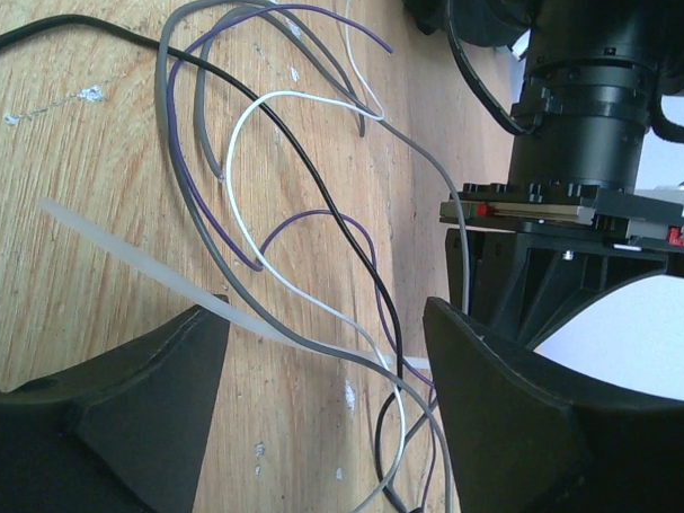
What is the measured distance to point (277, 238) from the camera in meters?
0.192

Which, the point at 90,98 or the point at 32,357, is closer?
the point at 32,357

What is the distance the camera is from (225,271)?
158 millimetres

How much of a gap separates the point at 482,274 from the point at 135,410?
16.4 centimetres

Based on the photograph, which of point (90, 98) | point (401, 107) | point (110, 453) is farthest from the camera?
point (401, 107)

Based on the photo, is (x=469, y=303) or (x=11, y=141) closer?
(x=11, y=141)

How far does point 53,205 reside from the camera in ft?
0.390

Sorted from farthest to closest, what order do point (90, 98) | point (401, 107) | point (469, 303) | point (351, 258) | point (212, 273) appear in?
point (401, 107) → point (351, 258) → point (469, 303) → point (212, 273) → point (90, 98)

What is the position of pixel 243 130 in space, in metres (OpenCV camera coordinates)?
(-0.041, -0.053, 0.184)

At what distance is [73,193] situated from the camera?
0.124 meters

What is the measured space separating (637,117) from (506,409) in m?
0.178

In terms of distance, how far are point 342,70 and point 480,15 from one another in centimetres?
21.6

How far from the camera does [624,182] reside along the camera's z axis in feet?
0.656

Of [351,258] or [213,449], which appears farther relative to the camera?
[351,258]

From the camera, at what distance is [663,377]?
1.785 ft

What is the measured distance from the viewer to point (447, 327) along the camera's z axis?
0.120 m

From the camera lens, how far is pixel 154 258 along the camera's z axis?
0.142 meters

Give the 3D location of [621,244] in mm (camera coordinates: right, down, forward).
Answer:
(128, -6, 202)

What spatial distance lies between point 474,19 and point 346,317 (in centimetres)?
31.1

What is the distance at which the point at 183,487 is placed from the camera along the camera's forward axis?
10.2 centimetres

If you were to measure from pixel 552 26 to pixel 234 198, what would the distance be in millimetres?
167

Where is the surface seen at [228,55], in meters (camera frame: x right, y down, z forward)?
(-0.047, -0.083, 0.182)
